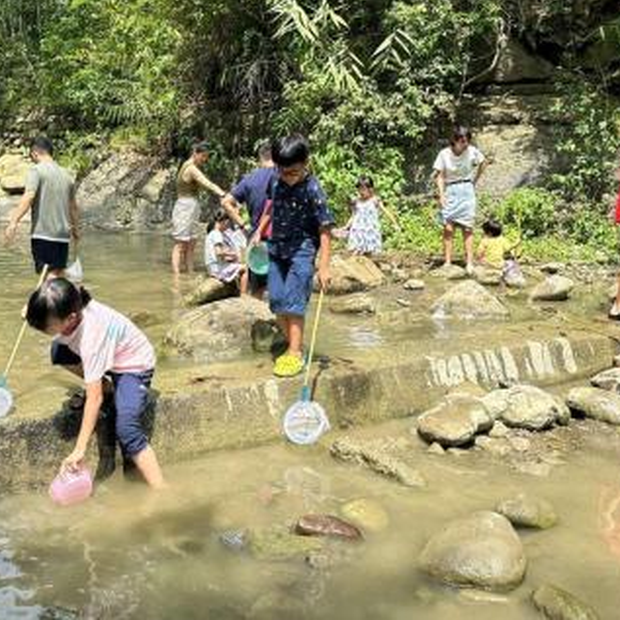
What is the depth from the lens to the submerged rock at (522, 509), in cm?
393.2
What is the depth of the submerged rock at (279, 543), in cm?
369.1
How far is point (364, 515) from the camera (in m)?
4.008
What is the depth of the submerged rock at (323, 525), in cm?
381.6
